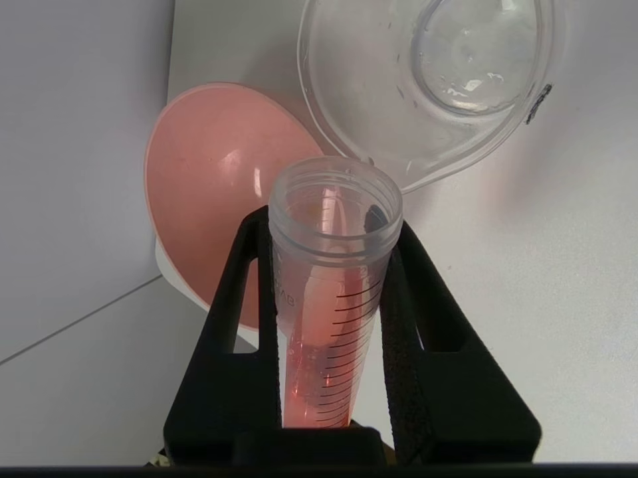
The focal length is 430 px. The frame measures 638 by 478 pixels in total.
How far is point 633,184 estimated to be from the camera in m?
0.211

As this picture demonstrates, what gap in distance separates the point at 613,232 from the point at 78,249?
362 millimetres

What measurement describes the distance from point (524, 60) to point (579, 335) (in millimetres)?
152

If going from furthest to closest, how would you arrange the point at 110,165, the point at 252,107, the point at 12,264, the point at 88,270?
the point at 88,270
the point at 110,165
the point at 12,264
the point at 252,107

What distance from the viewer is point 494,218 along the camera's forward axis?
0.249 metres

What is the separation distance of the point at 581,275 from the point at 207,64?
275mm

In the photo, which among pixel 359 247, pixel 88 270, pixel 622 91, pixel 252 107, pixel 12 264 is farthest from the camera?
pixel 88 270

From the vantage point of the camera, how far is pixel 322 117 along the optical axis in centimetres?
27.9

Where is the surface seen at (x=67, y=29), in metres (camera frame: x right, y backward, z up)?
(-0.152, -0.245, 0.127)

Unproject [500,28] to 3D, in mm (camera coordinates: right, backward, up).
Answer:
(87, -211, 101)

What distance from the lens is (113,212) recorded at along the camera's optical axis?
1.154ft

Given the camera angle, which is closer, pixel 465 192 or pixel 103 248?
pixel 465 192

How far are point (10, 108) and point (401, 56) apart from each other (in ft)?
0.749

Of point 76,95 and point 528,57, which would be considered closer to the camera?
point 528,57

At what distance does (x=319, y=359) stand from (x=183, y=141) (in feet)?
0.650

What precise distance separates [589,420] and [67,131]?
1.236 ft

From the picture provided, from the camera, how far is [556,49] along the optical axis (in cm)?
20.6

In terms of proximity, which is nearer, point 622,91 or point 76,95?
point 622,91

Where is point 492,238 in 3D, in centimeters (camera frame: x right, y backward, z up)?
(9.9, -25.4, 0.0)

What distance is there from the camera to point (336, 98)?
0.268 meters

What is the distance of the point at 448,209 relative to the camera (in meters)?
0.260

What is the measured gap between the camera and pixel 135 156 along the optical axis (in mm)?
343

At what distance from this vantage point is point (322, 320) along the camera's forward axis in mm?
113
